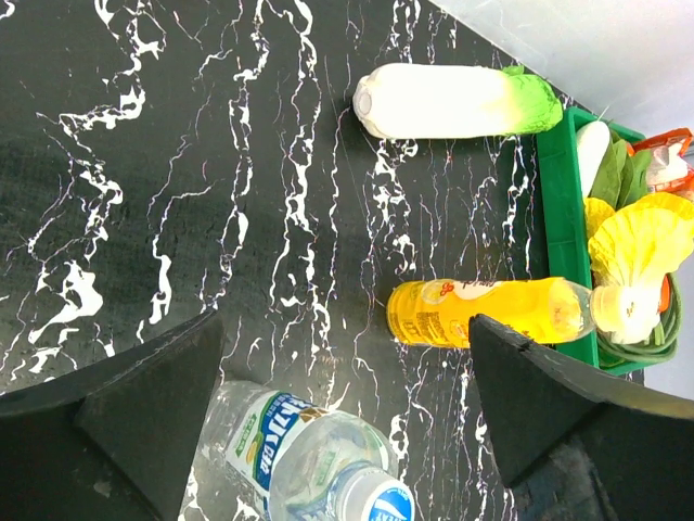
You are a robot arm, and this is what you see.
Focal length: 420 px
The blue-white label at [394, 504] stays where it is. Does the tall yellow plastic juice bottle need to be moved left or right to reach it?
left
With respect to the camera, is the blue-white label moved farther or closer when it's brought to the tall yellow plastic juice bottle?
farther
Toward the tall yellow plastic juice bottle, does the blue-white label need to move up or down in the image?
up
